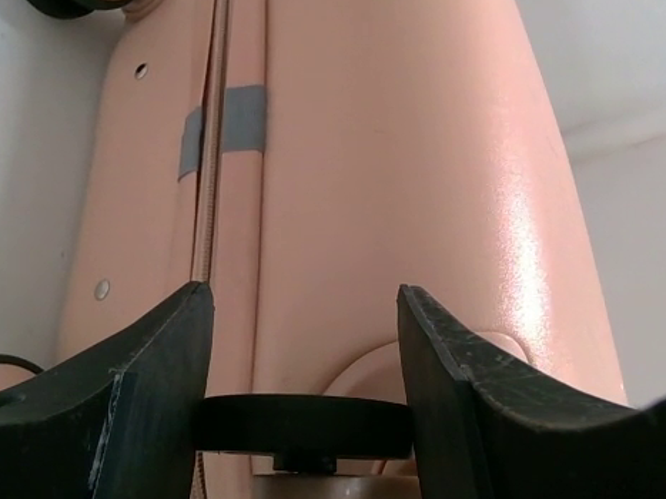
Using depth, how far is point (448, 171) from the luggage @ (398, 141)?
It comes to 21 mm.
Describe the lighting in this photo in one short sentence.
Soft light fills the scene, with a bright glossy highlight on the right side of the pink surface.
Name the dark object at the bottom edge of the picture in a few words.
A black gripper with two fingers
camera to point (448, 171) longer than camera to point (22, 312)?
no
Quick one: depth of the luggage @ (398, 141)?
I'd say 202 mm.
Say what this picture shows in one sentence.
A black two-fingered gripper is in front of a glossy pink suitcase-like item with a zipper and grey patches, against a pale background.
